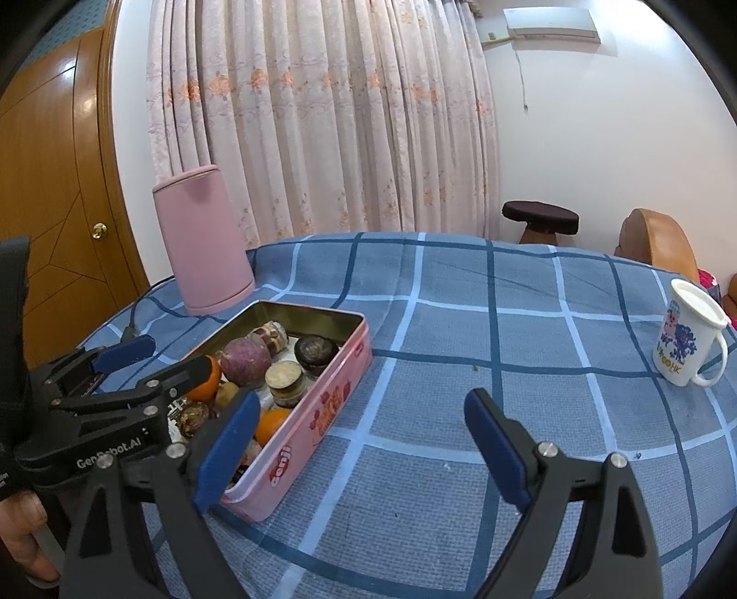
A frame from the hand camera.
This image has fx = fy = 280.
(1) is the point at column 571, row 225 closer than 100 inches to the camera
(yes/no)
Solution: yes
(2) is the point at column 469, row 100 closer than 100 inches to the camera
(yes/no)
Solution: yes
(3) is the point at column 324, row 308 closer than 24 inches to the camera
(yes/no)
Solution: yes
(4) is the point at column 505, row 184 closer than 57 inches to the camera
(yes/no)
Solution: no
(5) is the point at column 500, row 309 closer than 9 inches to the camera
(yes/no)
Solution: no
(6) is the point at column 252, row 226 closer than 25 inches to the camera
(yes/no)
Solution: no
